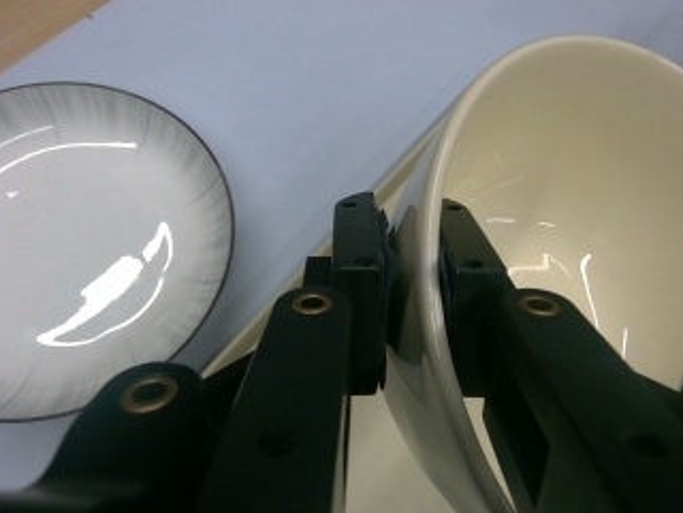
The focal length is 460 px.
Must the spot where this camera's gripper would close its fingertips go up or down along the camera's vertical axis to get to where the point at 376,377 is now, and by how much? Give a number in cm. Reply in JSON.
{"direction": "down", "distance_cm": 2.6}

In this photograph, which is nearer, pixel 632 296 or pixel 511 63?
pixel 511 63

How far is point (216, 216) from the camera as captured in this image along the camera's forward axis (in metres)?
0.262

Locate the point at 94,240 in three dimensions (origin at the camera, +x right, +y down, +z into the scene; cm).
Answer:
(-13.9, -0.9, 26.8)

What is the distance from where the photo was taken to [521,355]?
6.6 cm

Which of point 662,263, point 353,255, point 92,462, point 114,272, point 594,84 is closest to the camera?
point 92,462

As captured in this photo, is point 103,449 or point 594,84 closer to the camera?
point 103,449

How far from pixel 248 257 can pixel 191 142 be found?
0.073m

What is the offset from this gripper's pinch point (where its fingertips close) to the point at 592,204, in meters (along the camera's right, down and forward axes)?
(0.086, -0.015, 0.065)

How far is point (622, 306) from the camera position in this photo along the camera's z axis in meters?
0.175

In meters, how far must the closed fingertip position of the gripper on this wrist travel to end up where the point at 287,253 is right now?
0.180

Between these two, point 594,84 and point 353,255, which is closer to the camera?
point 353,255

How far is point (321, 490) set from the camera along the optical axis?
1.80 inches

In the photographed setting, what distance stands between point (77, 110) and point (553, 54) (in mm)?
257

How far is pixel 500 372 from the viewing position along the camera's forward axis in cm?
7.4

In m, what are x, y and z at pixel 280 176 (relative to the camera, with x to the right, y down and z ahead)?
(-0.038, -0.051, 0.297)

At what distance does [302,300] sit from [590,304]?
0.147m

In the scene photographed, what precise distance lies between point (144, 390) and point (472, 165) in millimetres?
130

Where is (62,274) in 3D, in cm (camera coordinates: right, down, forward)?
(-15.3, 1.0, 26.2)

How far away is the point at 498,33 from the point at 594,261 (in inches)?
9.81

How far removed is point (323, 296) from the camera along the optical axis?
78mm

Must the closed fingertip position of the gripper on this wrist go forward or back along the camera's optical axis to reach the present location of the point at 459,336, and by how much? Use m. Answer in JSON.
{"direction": "back", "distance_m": 0.024}

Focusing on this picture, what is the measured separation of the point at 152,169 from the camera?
28.0 cm

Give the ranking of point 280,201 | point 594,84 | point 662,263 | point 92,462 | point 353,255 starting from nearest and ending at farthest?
point 92,462 → point 353,255 → point 594,84 → point 662,263 → point 280,201

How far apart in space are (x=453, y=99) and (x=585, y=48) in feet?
0.687

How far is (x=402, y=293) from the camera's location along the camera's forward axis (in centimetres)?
9.3

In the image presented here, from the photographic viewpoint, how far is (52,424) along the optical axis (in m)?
0.243
